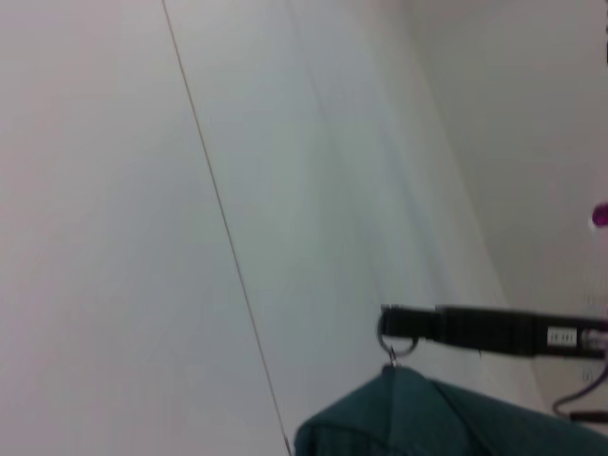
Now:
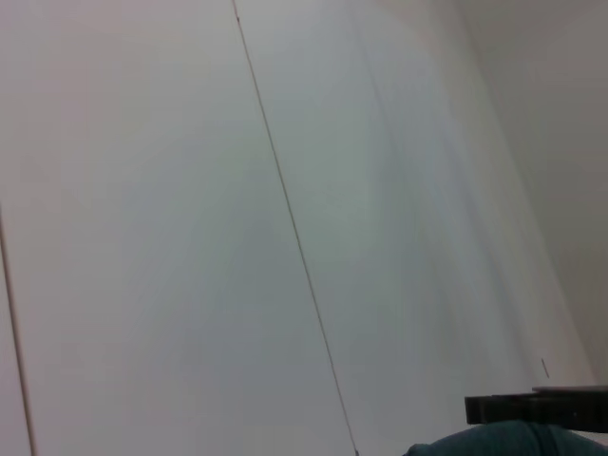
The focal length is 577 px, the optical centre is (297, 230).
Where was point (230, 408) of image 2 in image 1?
[147, 401]
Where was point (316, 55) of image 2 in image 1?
[246, 40]
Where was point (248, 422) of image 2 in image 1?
[167, 414]
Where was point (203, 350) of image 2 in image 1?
[118, 342]
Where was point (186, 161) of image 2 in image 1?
[101, 147]
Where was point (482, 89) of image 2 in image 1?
[418, 79]
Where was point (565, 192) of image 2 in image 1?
[497, 180]
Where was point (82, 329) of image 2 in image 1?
out of view
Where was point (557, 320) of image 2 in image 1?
[488, 304]
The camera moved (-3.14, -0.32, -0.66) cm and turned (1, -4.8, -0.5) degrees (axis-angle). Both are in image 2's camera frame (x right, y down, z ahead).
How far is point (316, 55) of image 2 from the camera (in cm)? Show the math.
Same point in image 1: (246, 40)
Lens distortion: small
Without the rotation = (246, 40) rotated by (-1, 4.8, 0.5) degrees = (296, 52)
Shift in x = 296 - 316 = -20 px
Pixels from centre = 296 - 297 = -1 px
Depth = (focal length * move right - pixels from centre * move ahead) / shift = (577 * (-3.14) - (-1) * (-0.66)) / (-20) = (-1811.78 - 0.66) / (-20) = -1812.44 / (-20) = 90.6 cm
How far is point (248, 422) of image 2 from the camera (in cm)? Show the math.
Same point in image 1: (167, 414)
Lens distortion: small
Without the rotation = (167, 414) rotated by (-1, 4.8, 0.5) degrees = (215, 421)
Shift in x = 215 - 248 = -33 px
Pixels from centre = 215 - 297 = -82 px
Depth = (focal length * move right - pixels from centre * move ahead) / shift = (577 * (-3.14) - (-82) * (-0.66)) / (-33) = (-1811.78 - 54.12) / (-33) = -1865.9 / (-33) = 56.5 cm
